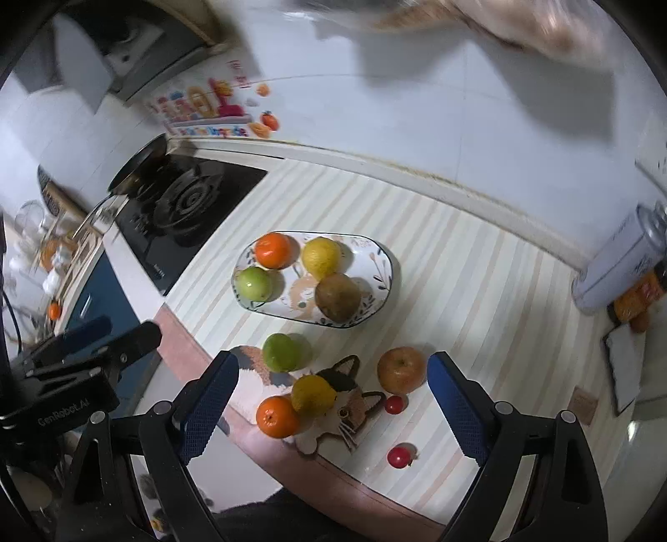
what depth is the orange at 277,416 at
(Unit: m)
0.299 m.
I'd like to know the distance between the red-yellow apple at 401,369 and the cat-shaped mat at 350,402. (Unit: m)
0.097 m.
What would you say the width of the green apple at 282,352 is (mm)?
55 mm.
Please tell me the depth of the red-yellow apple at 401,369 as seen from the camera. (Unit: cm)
28.3 cm.
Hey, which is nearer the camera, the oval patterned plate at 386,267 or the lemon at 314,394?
The lemon.
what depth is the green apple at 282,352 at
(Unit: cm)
34.0 cm.
